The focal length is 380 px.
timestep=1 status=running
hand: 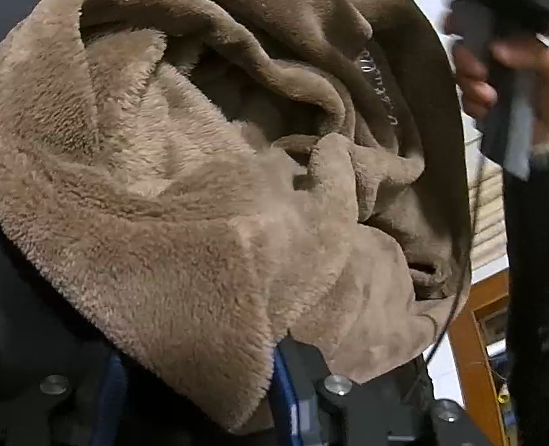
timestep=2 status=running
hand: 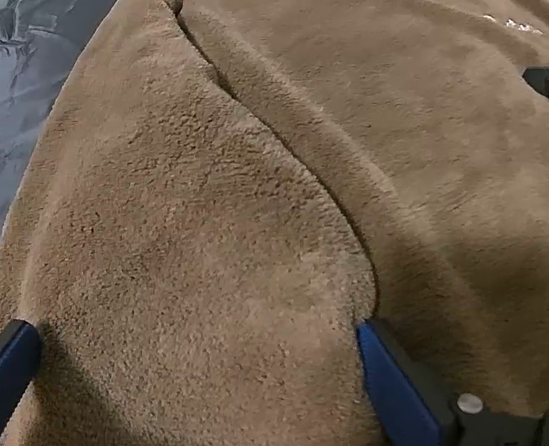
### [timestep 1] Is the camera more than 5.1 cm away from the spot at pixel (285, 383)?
yes

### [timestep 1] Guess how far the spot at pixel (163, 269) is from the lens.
9.1 cm

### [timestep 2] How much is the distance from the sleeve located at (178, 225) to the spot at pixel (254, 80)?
8.9 cm

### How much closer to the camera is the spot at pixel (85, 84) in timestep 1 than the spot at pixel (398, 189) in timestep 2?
6.1 cm

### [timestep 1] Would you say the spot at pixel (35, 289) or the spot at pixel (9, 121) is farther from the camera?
the spot at pixel (35, 289)

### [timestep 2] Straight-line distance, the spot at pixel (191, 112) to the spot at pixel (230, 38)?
7.6 cm

